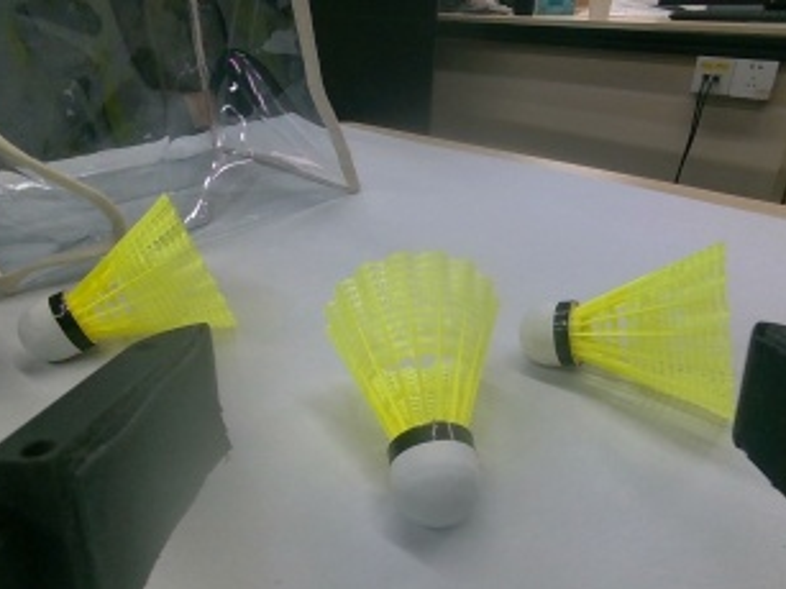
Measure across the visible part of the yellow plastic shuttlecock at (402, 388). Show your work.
True size: about 7.6 cm
Endpoints: (391, 494), (418, 254)
Size in the image = sqrt((418 - 391)^2 + (494 - 254)^2) = 242 px
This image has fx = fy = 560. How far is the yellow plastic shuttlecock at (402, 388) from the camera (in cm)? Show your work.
Depth = focal length * true size / size in the image = 560 * 7.6 / 242 = 17.6 cm
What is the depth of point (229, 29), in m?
0.337
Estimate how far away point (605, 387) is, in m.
0.220
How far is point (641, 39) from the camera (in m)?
1.290
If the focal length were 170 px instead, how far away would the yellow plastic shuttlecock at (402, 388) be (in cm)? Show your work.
Depth = focal length * true size / size in the image = 170 * 7.6 / 242 = 5.3 cm
